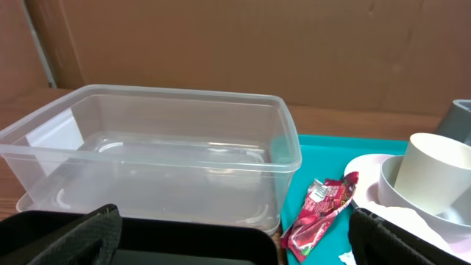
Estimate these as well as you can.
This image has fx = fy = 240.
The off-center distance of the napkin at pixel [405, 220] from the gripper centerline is 0.176m right.
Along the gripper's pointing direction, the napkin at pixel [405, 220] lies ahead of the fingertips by 0.110m.
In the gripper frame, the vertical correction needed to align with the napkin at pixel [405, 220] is 0.117m down.
